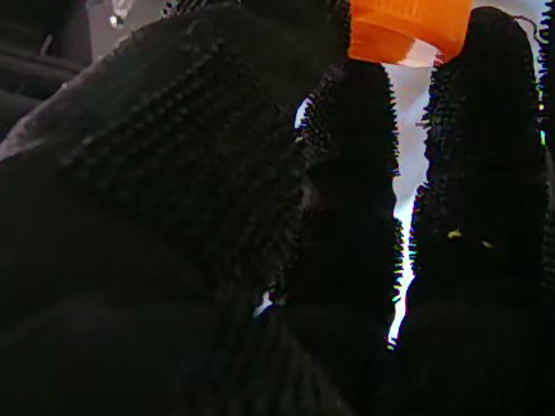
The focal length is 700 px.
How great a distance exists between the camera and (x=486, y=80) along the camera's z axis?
13.0 centimetres

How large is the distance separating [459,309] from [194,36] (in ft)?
0.231

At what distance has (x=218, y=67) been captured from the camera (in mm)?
78

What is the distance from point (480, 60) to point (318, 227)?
45 mm

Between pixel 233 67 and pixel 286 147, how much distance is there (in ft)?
0.036

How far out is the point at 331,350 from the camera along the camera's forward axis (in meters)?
0.133

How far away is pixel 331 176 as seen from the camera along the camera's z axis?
0.462 feet

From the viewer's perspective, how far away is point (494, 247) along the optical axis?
126mm

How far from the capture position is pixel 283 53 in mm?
84

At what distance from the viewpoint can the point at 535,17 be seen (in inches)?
31.95

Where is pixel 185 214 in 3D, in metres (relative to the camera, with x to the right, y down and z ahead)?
(-0.009, 0.000, 0.069)

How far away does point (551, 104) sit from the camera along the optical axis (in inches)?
4.36

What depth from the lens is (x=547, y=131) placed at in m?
0.113

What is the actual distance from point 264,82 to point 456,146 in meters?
0.063

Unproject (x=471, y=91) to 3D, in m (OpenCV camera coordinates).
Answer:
(0.037, -0.022, 0.131)

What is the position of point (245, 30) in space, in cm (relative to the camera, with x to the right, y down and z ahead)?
(-0.4, -2.1, 8.1)
